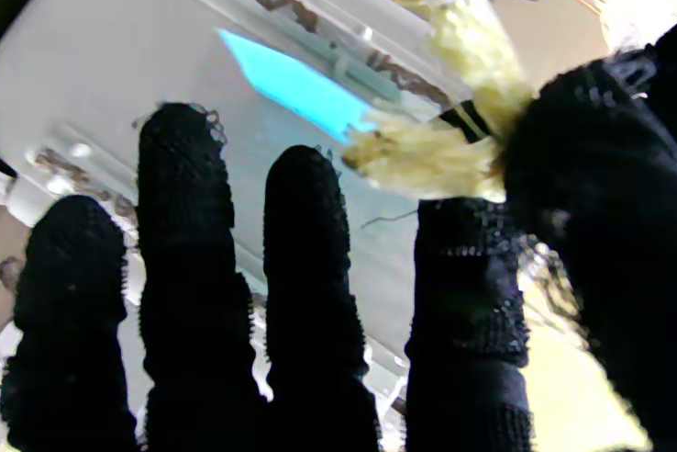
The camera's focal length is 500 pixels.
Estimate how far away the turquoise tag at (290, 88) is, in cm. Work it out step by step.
Real span ≈ 2.1 cm
Endpoints: (280, 104), (305, 65)
Span in the image = sqrt((305 - 280)^2 + (104 - 65)^2) = 46 px
Distance from the camera = focal length * real span / span in the image = 500 * 2.1 / 46 = 22.8 cm
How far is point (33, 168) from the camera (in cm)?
23.2
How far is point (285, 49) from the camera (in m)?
0.231
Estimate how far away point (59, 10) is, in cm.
24.0
